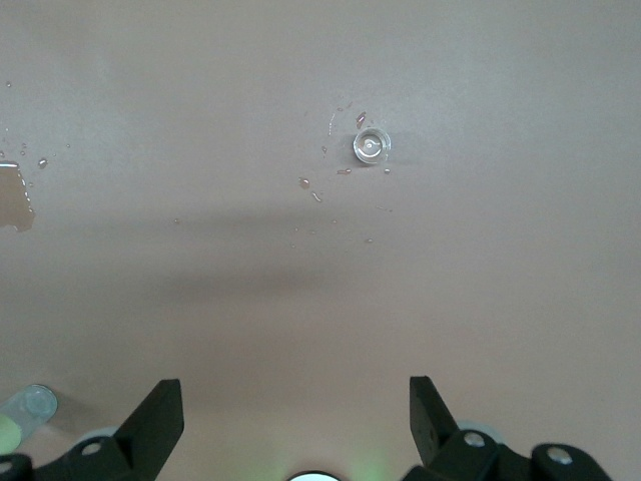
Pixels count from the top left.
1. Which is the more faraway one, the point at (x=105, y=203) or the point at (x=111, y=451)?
point at (x=105, y=203)
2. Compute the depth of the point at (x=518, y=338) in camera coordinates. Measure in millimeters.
639
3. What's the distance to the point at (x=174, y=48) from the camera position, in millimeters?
572
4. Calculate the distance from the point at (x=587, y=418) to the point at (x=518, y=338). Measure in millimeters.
196
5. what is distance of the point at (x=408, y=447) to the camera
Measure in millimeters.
693
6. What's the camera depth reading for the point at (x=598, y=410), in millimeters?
656
